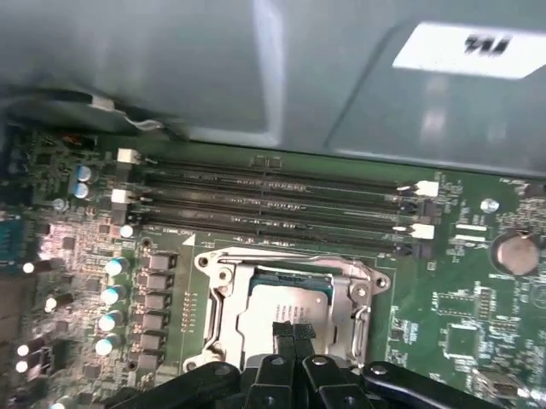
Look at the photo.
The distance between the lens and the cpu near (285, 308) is 171mm.
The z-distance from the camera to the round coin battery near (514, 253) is 171mm.
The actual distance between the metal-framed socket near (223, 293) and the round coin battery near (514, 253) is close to 152mm.
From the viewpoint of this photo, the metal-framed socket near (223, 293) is 178mm away.
